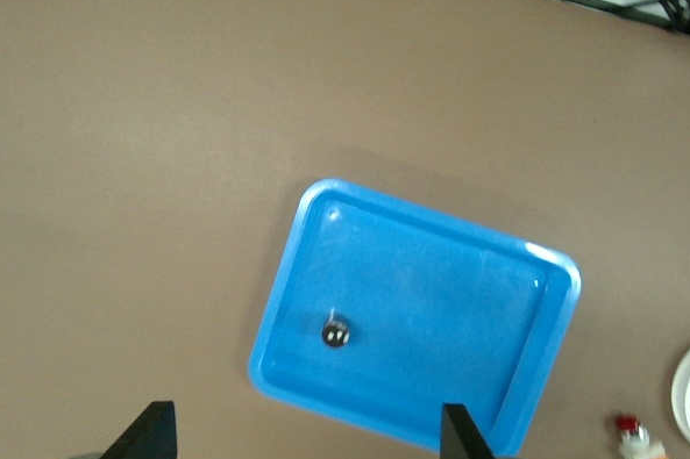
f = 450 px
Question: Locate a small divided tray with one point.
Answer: Not in frame.

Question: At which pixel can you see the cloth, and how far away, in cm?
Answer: Can't see any cloth.

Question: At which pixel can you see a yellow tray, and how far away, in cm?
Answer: Yellow tray not visible.

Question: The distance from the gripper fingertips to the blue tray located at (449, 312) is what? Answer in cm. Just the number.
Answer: 40.3

